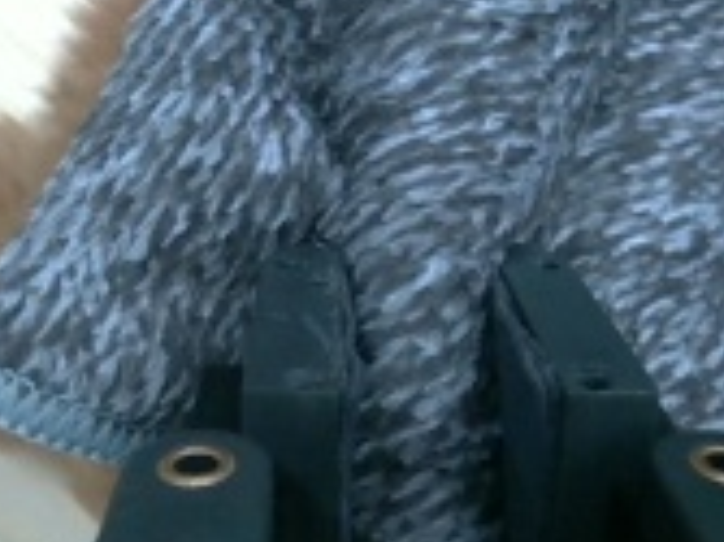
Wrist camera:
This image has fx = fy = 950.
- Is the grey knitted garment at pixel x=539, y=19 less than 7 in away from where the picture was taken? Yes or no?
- Yes.
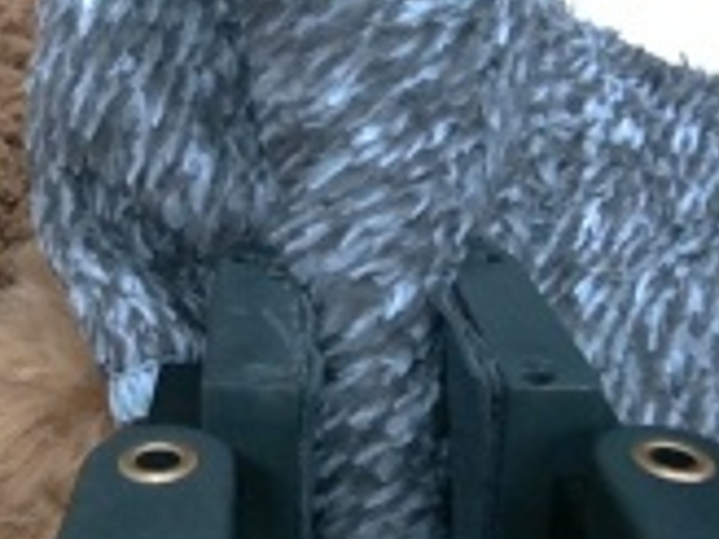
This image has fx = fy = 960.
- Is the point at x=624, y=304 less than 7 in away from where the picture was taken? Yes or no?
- Yes.
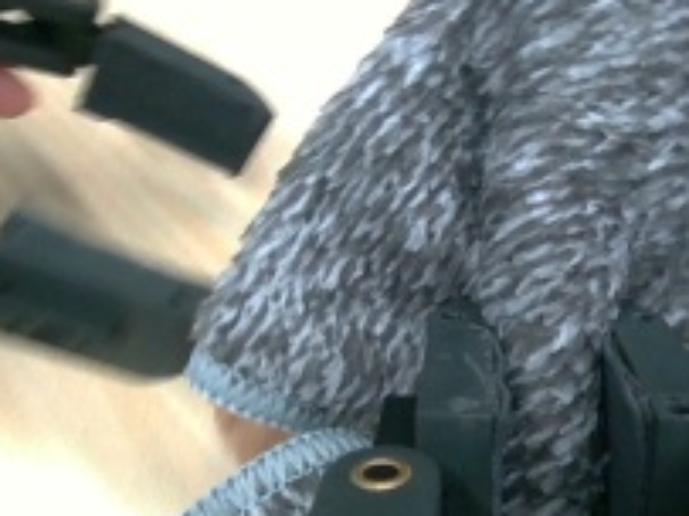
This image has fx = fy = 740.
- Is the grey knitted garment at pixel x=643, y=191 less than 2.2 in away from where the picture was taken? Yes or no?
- No.
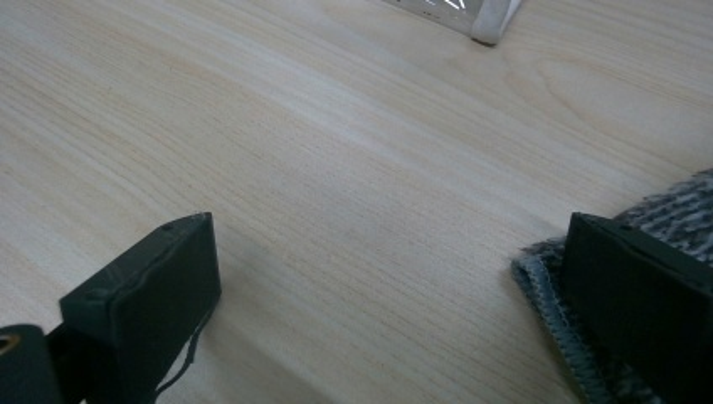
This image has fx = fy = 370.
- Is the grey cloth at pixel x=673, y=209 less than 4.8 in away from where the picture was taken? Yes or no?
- Yes.
